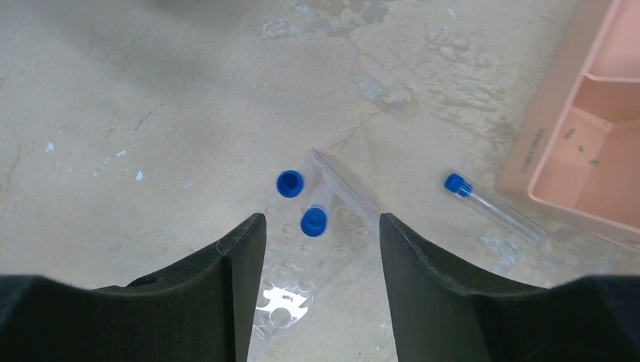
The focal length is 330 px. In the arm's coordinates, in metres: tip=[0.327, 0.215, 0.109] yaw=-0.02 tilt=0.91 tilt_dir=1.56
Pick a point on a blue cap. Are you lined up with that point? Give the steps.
Blue cap: pixel (314, 219)
Spot straight below the gripper: (323, 217)
Offset right in the picture ≈ -0.004 m
Offset up in the picture ≈ -0.001 m
Picture right, in the arm's axes = (cos(yaw), sin(yaw)) = (cos(-0.02), sin(-0.02)) = (1.000, -0.020)
Picture up, in the arm's axes = (-sin(yaw), cos(yaw)) = (0.020, 1.000)
Move = offset right × picture right + offset up × picture up = -0.004 × (1.000, -0.020) + (-0.001) × (0.020, 1.000) = (-0.004, -0.001) m
Target = tip + move = (0.327, 0.215) + (-0.004, -0.001) = (0.323, 0.214) m
Distance to move = √((-0.004)² + (-0.001)²) = 0.004 m
Lined up (within 0.02 m)? 0.004 < 0.02, so yes
